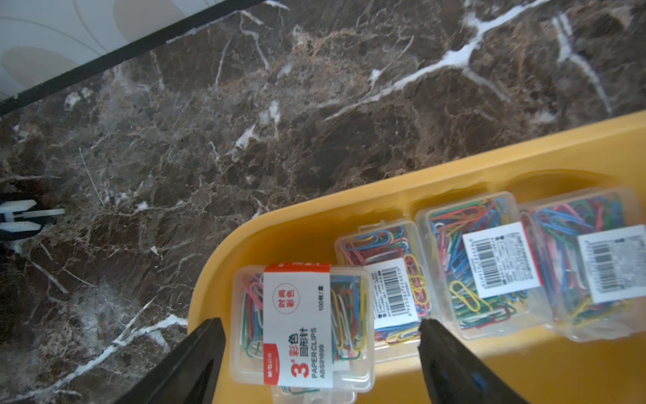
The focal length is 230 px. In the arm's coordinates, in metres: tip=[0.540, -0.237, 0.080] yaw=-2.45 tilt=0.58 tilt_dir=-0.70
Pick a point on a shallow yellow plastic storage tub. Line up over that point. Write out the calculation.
Shallow yellow plastic storage tub: at (555, 369)
Spot straight below the gripper: (322, 321)
Offset right in the picture ≈ 0.135 m
Offset up in the picture ≈ -0.039 m
Picture right, in the arm's axes = (cos(yaw), sin(yaw)) = (cos(-2.45), sin(-2.45)) = (-0.770, -0.638)
Picture up, in the arm's axes = (-sin(yaw), cos(yaw)) = (0.638, -0.770)
Move = offset right * picture right + offset up * picture up = 0.135 * (-0.770, -0.638) + (-0.039) * (0.638, -0.770) = (-0.129, -0.056) m
Target = tip + move = (0.540, -0.237) + (-0.129, -0.056) = (0.411, -0.293) m
Length of the move = sqrt((-0.129)^2 + (-0.056)^2) = 0.141 m
Already lined up (within 0.02 m)? 0.141 >= 0.02, so no
